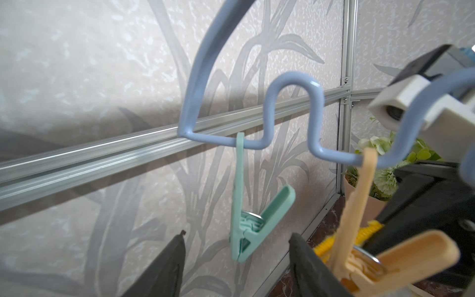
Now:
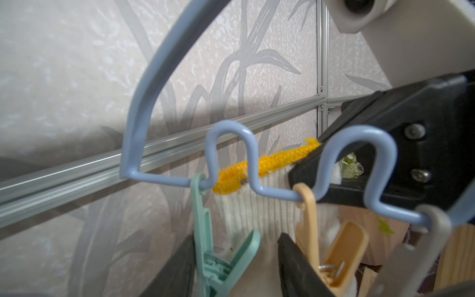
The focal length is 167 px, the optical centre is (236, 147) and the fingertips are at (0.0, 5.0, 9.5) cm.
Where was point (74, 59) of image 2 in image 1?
[93, 34]
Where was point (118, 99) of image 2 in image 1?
[136, 79]
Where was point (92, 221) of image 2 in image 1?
[109, 206]
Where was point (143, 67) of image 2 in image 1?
[161, 47]
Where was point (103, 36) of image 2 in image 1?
[122, 11]
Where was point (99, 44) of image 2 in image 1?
[118, 19]
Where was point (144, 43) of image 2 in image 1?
[163, 20]
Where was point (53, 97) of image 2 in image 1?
[72, 73]
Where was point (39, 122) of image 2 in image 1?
[58, 99]
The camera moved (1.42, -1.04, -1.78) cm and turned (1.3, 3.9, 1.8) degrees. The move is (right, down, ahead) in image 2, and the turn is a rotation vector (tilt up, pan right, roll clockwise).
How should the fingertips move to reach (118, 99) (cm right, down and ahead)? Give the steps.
In image 1: (136, 79)
Lens distortion: small, but non-square pixels can throw off triangulation
Depth by eye ≈ 21.0 cm
Right of the camera ≈ -14.9 cm
Down from the camera ≈ -5.7 cm
From the fingertips = (right, down, depth) − fingertips = (-14.9, -5.7, 21.0) − (0.0, 5.0, 9.5) = (-14.9, -10.7, 11.5) cm
Between the fingers? no
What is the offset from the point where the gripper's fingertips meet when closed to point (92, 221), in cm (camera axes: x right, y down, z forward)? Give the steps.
In image 1: (109, 206)
Lens distortion: small
Corrected for the turn = (109, 206) rotated by (-1.3, -3.9, -1.8) degrees = (91, 218)
Shift in y = 218 − 221 = -3 px, too small to triangulate
Depth by eye ≈ 20.1 cm
Right of the camera ≈ -17.4 cm
Down from the camera ≈ 8.4 cm
From the fingertips = (right, down, depth) − fingertips = (-17.4, 8.4, 20.1) − (0.0, 5.0, 9.5) = (-17.4, 3.4, 10.6) cm
Between the fingers? no
